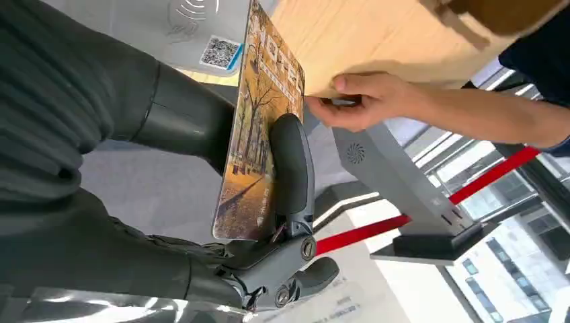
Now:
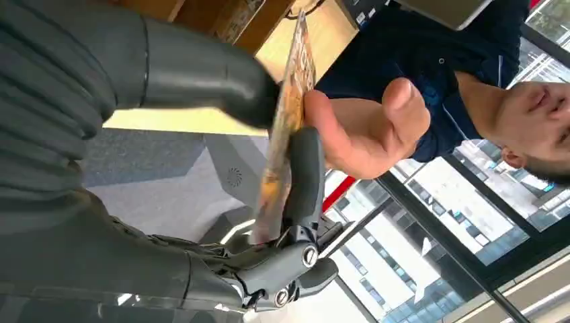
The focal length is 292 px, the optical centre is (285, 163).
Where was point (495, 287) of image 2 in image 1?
out of view
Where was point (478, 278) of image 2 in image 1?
out of view
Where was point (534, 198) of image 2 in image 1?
out of view
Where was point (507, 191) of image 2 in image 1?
out of view
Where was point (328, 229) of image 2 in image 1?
[463, 230]
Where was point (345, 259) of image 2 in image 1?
hidden
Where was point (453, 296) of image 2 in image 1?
out of view
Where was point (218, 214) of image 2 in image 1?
[324, 187]
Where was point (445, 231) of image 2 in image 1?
out of view
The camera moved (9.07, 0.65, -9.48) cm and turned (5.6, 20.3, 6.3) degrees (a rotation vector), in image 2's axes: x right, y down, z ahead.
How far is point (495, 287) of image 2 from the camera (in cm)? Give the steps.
In image 1: out of view, so can't triangulate
Depth by eye ≈ 274.4 cm
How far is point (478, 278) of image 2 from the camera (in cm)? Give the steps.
In image 1: out of view, so can't triangulate
Depth by eye ≈ 280.3 cm
